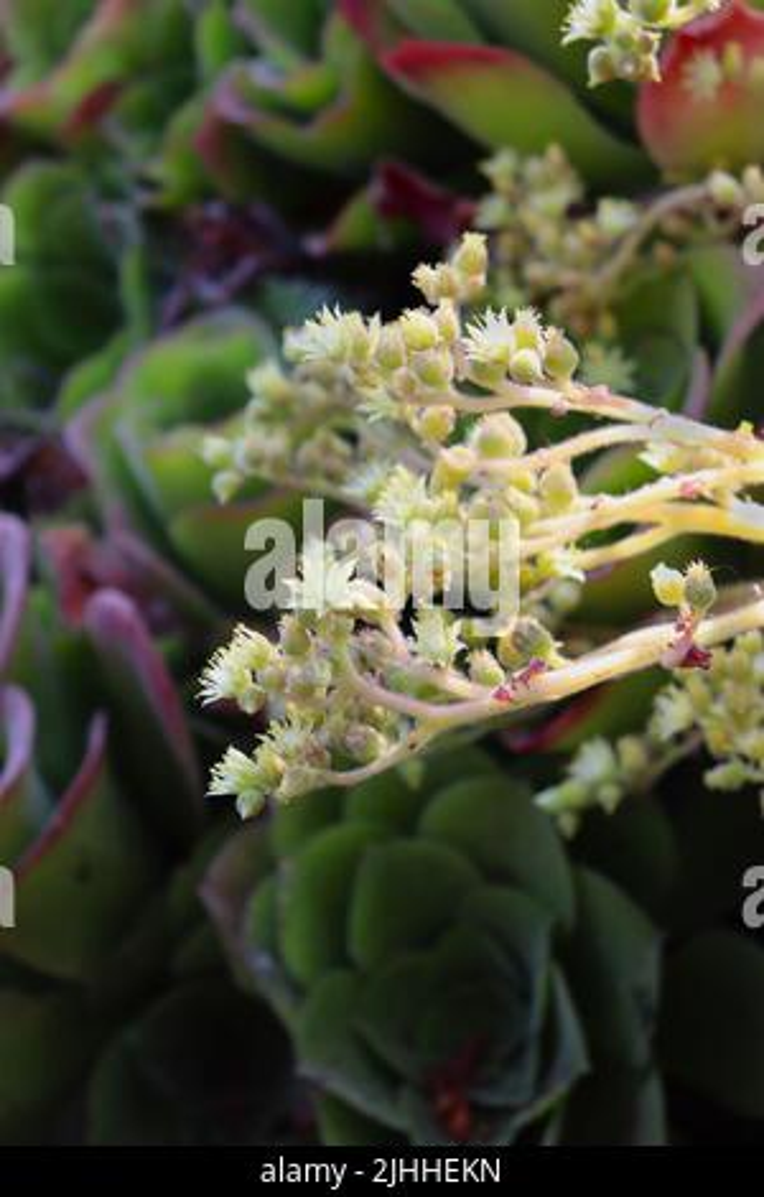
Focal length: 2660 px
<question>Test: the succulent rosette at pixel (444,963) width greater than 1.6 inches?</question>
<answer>yes</answer>
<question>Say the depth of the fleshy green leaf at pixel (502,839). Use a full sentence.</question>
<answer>The camera is separated from the fleshy green leaf at pixel (502,839) by 19.0 inches.</answer>
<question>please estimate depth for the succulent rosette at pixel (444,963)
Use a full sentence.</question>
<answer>The succulent rosette at pixel (444,963) appears at a camera distance of 19.1 inches.</answer>
